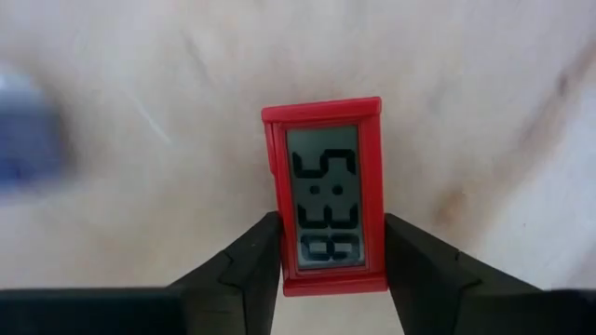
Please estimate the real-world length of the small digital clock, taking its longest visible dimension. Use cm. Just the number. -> 6
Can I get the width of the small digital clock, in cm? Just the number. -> 3
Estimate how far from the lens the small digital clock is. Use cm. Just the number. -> 9
